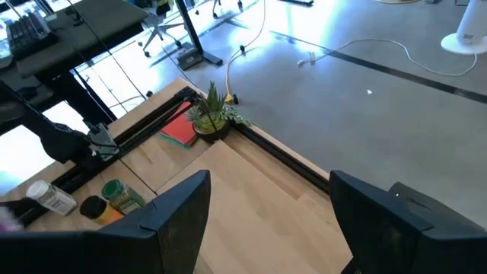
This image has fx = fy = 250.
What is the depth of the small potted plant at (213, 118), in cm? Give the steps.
Physical size ≈ 11.4 cm
Opposite edges: (197, 133), (228, 105)
Apparent size = √((228 - 197)² + (133 - 105)²) = 42 px
Distance = focal length · physical size / apparent size = 250 · 11.4 / 42 = 67.9 cm
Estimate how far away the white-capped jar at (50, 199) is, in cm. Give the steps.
Physical size ≈ 5.1 cm
Opposite edges: (46, 207), (57, 188)
Apparent size = √((57 - 46)² + (207 - 188)²) = 22 px
Distance = focal length · physical size / apparent size = 250 · 5.1 / 22 = 58.0 cm
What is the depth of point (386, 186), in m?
1.281
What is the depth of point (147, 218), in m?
0.064
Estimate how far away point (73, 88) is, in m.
0.891
